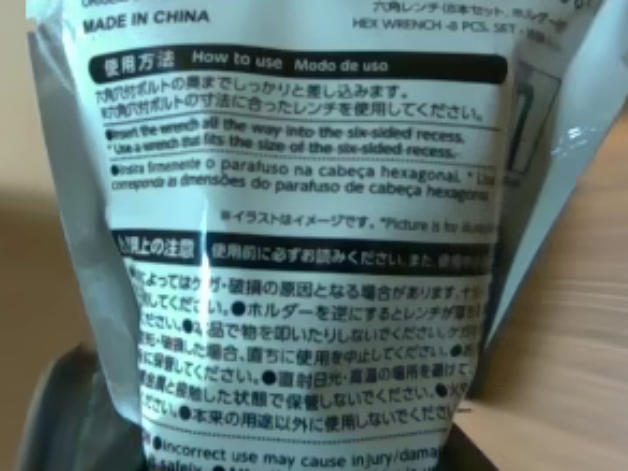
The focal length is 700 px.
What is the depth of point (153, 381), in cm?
7.5
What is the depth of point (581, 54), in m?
0.08
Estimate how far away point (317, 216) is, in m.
0.07
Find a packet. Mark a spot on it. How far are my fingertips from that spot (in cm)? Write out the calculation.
Where the fingertips would meet: pixel (292, 439), depth ≈ 9.5 cm
Packet: pixel (332, 69), depth ≈ 7.4 cm
Forward = object depth - fingertip depth = 7.4 - 9.5 = -2.1 cm
Right of the fingertips ≈ 0.4 cm
Down from the fingertips ≈ -4.7 cm
Straight-line distance = √(forward² + right² + down²) = √((-2.1)² + 0.4² + (-4.7)²) = 5.2 cm
